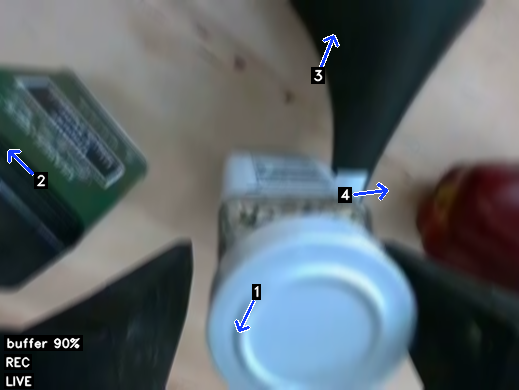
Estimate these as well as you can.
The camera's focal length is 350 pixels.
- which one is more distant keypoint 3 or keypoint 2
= keypoint 3
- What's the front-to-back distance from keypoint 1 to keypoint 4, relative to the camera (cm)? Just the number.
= 11.1
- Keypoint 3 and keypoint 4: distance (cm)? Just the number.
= 9.1
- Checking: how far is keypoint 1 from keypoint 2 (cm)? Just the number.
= 7.3
